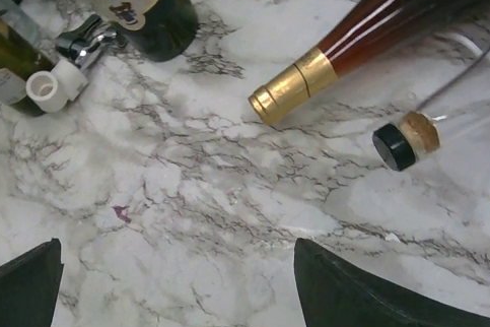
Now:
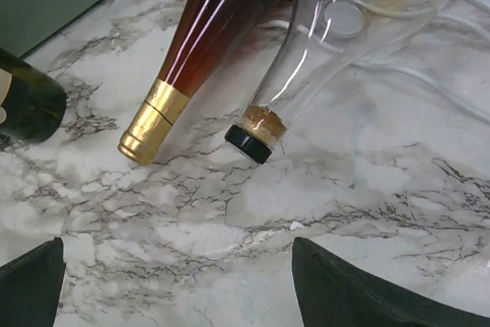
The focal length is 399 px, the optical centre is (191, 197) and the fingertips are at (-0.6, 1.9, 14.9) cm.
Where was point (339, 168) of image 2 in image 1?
[459, 201]
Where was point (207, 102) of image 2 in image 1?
[345, 87]
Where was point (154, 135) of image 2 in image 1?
[290, 101]
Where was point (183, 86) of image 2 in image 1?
[337, 65]
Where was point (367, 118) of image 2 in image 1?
out of view
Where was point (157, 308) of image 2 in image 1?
[224, 259]
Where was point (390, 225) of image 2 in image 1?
[489, 274]
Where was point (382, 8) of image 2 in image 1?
out of view
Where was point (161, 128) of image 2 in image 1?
[300, 96]
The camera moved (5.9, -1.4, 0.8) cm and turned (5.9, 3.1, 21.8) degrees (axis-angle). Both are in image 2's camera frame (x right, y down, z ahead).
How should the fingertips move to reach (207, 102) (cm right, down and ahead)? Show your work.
In image 1: (345, 87)
Lens distortion: small
With the camera's turn undone = (345, 87) rotated by (-5.9, -3.1, -21.8) degrees = (276, 88)
Disparity in x = 276 - 207 = 69 px
Pixels from centre = 276 - 191 = 85 px
Depth = (focal length * move right - pixels from centre * move ahead) / disparity = (399 * 5.9 - 85 * 0.8) / 69 = (2354.1 - 68) / 69 = 2286.1 / 69 = 33.1 cm
Right of the camera = (x - centre x) * depth / focal length = (207 - 191) * 33.1 / 399 = 1.3 cm
Down from the camera = (y - centre y) * depth / focal length = (102 - 197) * 33.1 / 399 = -7.9 cm
Offset = (right, down, depth) - fingertips = (1.3, -7.9, 33.1) - (-0.6, 1.9, 14.9) = (1.9, -9.8, 18.2) cm
Is that point where the fingertips would close? no
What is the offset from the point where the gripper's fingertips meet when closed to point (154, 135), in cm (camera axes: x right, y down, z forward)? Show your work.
In image 1: (290, 101)
Lens distortion: small
With the camera's turn undone = (290, 101) rotated by (-5.9, -3.1, -21.8) degrees = (232, 119)
Disparity in x = 232 - 154 = 78 px
Pixels from centre = 232 - 191 = 41 px
Depth = (focal length * move right - pixels from centre * move ahead) / disparity = (399 * 5.9 - 41 * 0.8) / 78 = (2354.1 - 32.8) / 78 = 2321.3 / 78 = 29.8 cm
Right of the camera = (x - centre x) * depth / focal length = (154 - 191) * 29.8 / 399 = -2.8 cm
Down from the camera = (y - centre y) * depth / focal length = (135 - 197) * 29.8 / 399 = -4.6 cm
Offset = (right, down, depth) - fingertips = (-2.8, -4.6, 29.8) - (-0.6, 1.9, 14.9) = (-2.2, -6.5, 14.9) cm
Is that point where the fingertips would close? no
